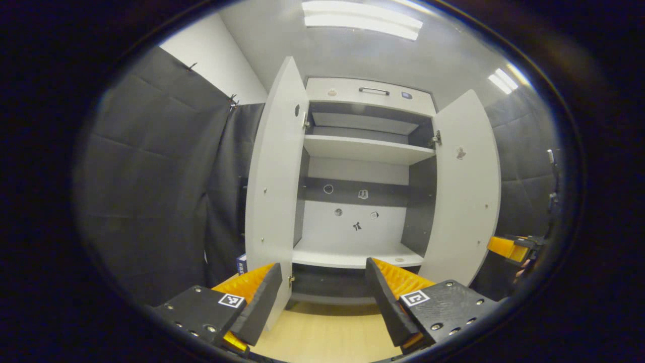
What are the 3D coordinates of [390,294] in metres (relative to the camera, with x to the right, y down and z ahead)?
(0.046, 0.083, 0.076)

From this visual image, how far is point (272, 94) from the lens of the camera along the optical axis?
25.3 cm

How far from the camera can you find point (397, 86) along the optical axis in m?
0.538

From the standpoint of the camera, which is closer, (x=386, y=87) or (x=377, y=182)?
(x=386, y=87)

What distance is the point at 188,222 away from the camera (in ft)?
2.314

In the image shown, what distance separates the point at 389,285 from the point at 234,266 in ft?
3.379

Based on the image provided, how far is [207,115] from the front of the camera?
34.00 inches

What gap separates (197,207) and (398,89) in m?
1.296

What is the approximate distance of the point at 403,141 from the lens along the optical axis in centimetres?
75.5

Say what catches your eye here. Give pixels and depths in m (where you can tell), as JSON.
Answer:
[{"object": "white shoe cabinet", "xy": [371, 93], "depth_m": 0.536}, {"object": "small box", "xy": [240, 263]}]

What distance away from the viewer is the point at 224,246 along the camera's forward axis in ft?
2.576

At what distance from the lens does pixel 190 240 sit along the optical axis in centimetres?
69.6

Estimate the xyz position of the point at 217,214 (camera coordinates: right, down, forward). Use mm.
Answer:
(-632, 211, 813)

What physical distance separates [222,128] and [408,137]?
46.87 inches

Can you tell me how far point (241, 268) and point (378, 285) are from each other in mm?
445

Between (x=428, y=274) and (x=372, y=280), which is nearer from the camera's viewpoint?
(x=372, y=280)

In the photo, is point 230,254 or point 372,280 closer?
point 372,280

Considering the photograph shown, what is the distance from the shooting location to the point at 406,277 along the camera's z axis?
0.307 ft
